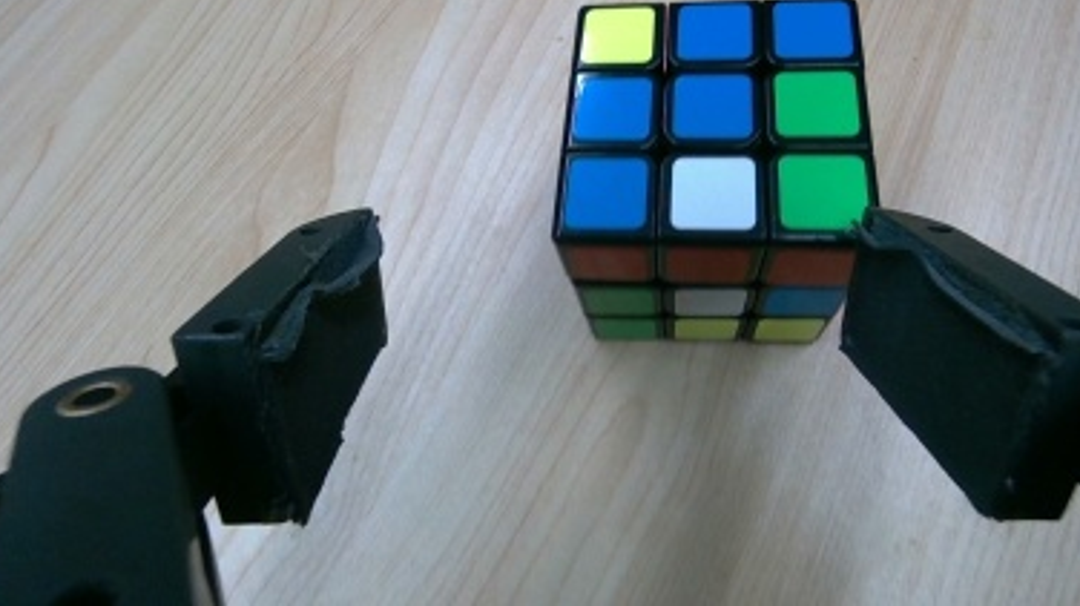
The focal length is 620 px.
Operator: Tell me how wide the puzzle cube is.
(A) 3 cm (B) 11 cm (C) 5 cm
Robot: (C)
